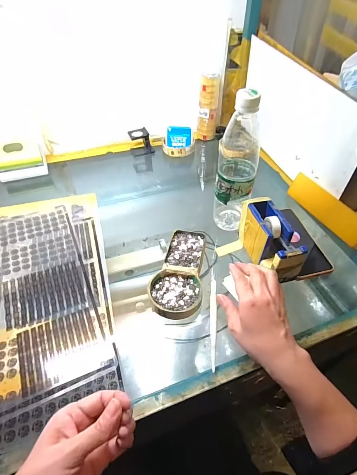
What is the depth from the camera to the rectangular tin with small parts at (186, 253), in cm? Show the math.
Opposite edges: (189, 231), (181, 272)
True size parallel to the image plane ~ 7.1 cm
Apparent size = sqrt((189 - 181)**2 + (272 - 231)**2) = 42 px
Focal length ~ 270 px
Distance from the camera = focal length * true size / apparent size = 270 * 7.1 / 42 = 45.6 cm
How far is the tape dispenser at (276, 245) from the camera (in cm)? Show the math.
Opposite edges: (243, 203), (295, 277)
True size parallel to the image plane ~ 14.7 cm
Apparent size = sqrt((295 - 243)**2 + (277 - 203)**2) = 90 px
Distance from the camera = focal length * true size / apparent size = 270 * 14.7 / 90 = 44.1 cm
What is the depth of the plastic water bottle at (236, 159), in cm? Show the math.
Opposite edges: (245, 87), (231, 231)
True size parallel to the image plane ~ 24.0 cm
Apparent size = sqrt((245 - 231)**2 + (231 - 87)**2) = 145 px
Distance from the camera = focal length * true size / apparent size = 270 * 24.0 / 145 = 44.7 cm
